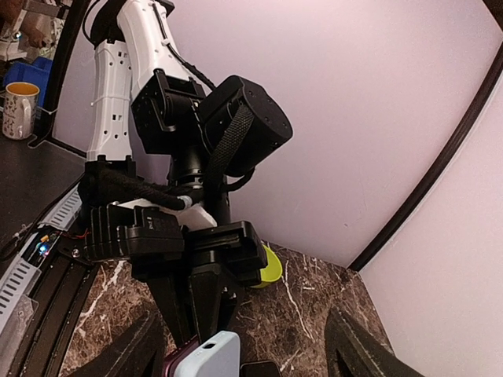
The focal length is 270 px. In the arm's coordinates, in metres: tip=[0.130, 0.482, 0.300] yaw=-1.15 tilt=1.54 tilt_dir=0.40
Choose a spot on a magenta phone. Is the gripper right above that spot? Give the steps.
Magenta phone: at (174, 359)
Where the gripper would land: (197, 367)
Error right in the image ≈ -0.009 m
Error up in the image ≈ 0.007 m
Image right, in the arm's axes = (cos(yaw), sin(yaw)) = (cos(-1.15), sin(-1.15)) = (0.408, -0.913)
Image up, in the arm's axes = (-sin(yaw), cos(yaw)) = (0.913, 0.408)
Move = error right × image right + error up × image up = -0.009 × (0.408, -0.913) + 0.007 × (0.913, 0.408) = (0.003, 0.011) m
New position = tip + move = (0.130, 0.482) + (0.003, 0.011) = (0.133, 0.493) m
Distance to move = √(0.003² + 0.011²) = 0.011 m
Lined up (within 0.02 m)? 0.011 < 0.02, so yes
